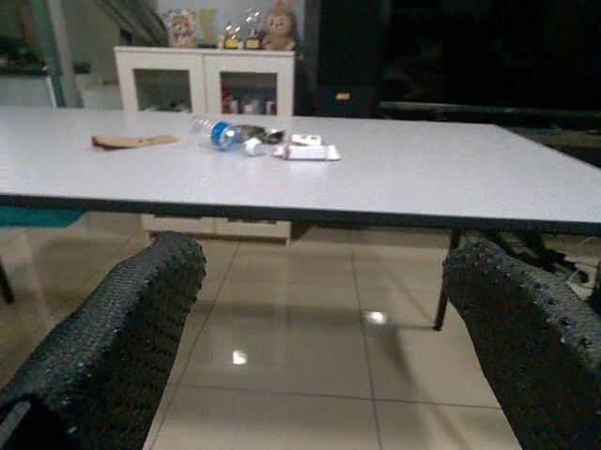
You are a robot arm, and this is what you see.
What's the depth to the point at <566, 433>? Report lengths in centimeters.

Approximately 6.5 centimeters

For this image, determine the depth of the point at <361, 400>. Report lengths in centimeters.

Approximately 100.5 centimeters

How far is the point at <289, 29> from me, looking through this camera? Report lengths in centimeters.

Approximately 158.1 centimeters

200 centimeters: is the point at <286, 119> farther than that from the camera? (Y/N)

N

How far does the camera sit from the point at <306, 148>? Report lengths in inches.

Approximately 25.3 inches

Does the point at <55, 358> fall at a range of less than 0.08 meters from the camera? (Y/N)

Y

